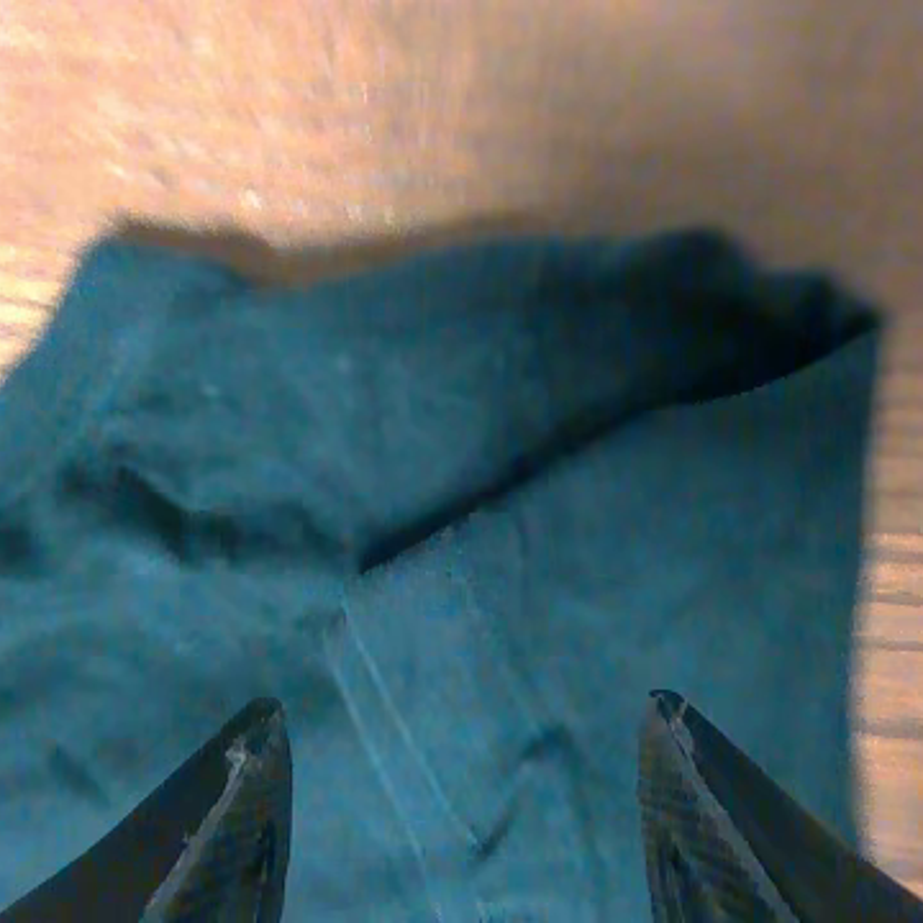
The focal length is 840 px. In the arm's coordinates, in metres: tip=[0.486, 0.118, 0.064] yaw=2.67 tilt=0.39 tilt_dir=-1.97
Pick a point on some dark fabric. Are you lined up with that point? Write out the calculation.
Dark fabric: pixel (434, 498)
Going straight down, the gripper lands at: (470, 616)
Offset right in the image ≈ -0.007 m
Offset up in the image ≈ 0.023 m
Image right, in the arm's axes = (cos(yaw), sin(yaw)) = (cos(2.67), sin(2.67)) = (-0.891, 0.454)
Image up, in the arm's axes = (-sin(yaw), cos(yaw)) = (-0.454, -0.891)
Move = offset right · image right + offset up · image up = -0.007 · (-0.891, 0.454) + 0.023 · (-0.454, -0.891) = (-0.004, -0.024) m
Target = tip + move = (0.486, 0.118) + (-0.004, -0.024) = (0.482, 0.094) m
Length of the move = √((-0.004)² + (-0.024)²) = 0.024 m
Lined up (within 0.02 m)? 0.024 ≥ 0.02, so no
